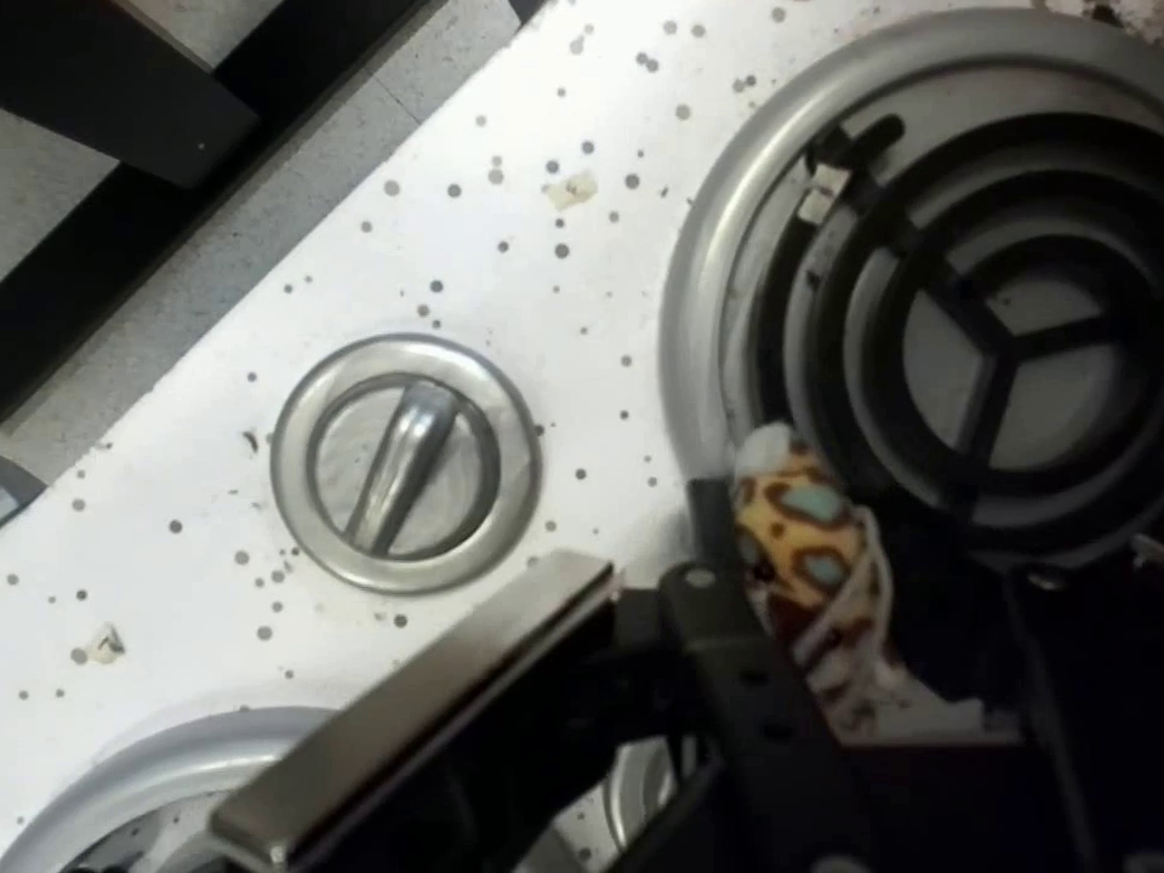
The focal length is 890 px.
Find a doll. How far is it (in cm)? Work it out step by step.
Pixel: (806, 532)
Edge pixels: (750, 594), (888, 563)
Apparent size = sqrt((888 - 750)**2 + (594 - 563)**2) = 141 px
Actual size ~ 2.1 cm
Depth = focal length * actual size / apparent size = 890 * 2.1 / 141 = 13.3 cm
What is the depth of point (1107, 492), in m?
0.174
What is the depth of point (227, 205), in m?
0.738
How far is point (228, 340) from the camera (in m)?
0.182
